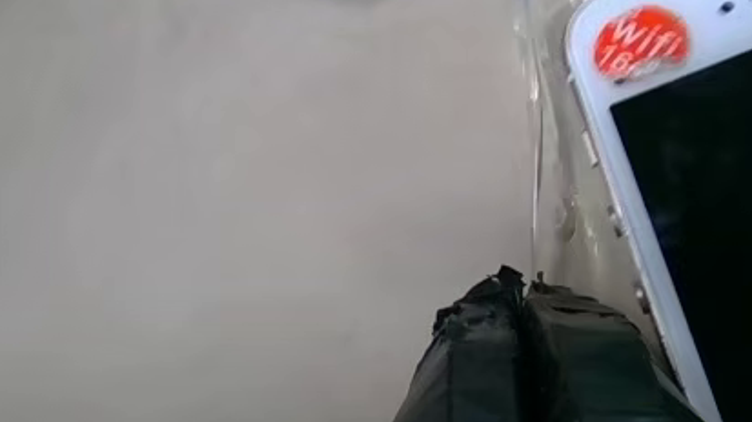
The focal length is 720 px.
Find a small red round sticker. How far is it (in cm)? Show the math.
Position in the image: (645, 39)
Edges: (594, 55), (686, 27)
Size in the image = sqrt((686 - 594)^2 + (55 - 27)^2) = 96 px
True size: about 1.3 cm
Depth = focal length * true size / size in the image = 720 * 1.3 / 96 = 9.8 cm
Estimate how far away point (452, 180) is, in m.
0.110
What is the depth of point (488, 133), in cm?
11.1
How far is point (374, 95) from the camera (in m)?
0.121
